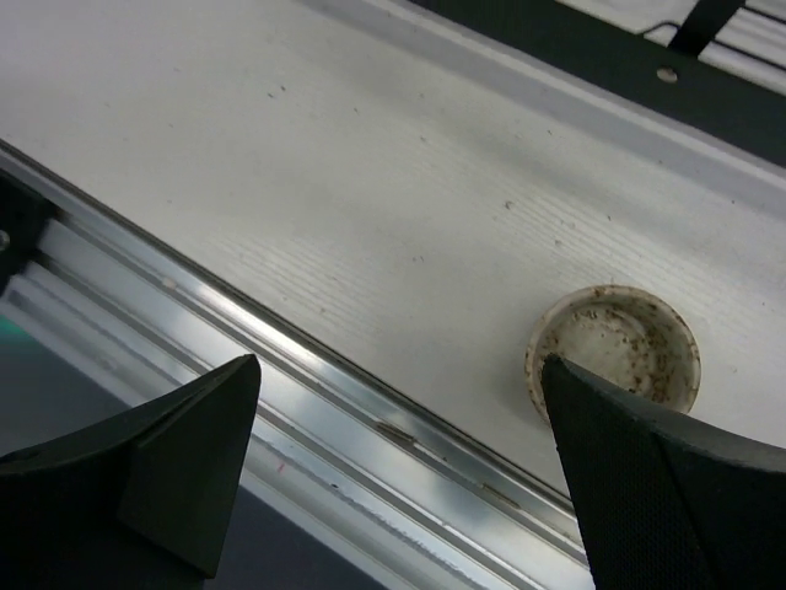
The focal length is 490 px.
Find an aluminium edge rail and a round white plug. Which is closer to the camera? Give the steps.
Aluminium edge rail: pixel (308, 370), depth ≈ 26.8 cm
Round white plug: pixel (614, 350), depth ≈ 23.6 cm
Depths: 23.6 < 26.8
Closer: round white plug
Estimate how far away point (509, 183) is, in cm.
25.1
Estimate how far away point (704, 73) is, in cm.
17.8
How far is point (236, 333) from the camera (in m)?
0.28
